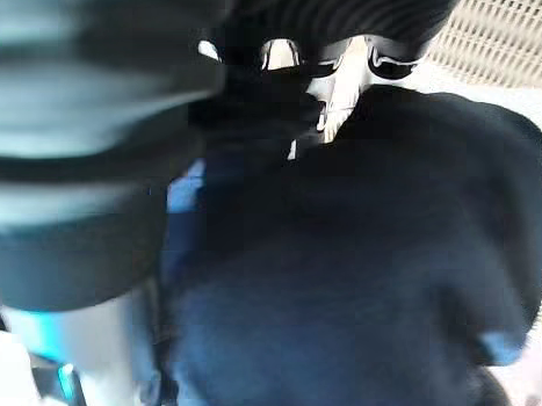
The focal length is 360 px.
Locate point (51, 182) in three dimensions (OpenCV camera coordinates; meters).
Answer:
(-0.030, -0.003, 0.051)

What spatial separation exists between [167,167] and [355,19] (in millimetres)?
67

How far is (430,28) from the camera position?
0.102 m

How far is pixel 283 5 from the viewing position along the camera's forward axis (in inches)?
3.78

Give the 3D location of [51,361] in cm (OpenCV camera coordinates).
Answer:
(-4.4, 3.1, 6.9)

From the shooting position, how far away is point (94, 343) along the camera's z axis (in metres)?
0.069

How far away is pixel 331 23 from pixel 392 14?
0.049 ft

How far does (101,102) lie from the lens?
0.049 m

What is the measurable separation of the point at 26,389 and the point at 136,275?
0.038 meters

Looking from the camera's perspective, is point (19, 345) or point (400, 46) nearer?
point (19, 345)

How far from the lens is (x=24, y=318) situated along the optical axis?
0.204ft

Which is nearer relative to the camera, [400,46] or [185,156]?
[185,156]

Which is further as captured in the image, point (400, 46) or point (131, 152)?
point (400, 46)

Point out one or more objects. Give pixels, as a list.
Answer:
- blue garment [374, 303]

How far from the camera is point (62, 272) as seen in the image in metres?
0.059

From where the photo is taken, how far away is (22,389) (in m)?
0.073

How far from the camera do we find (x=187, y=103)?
62 mm

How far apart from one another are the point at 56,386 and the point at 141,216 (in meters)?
0.045
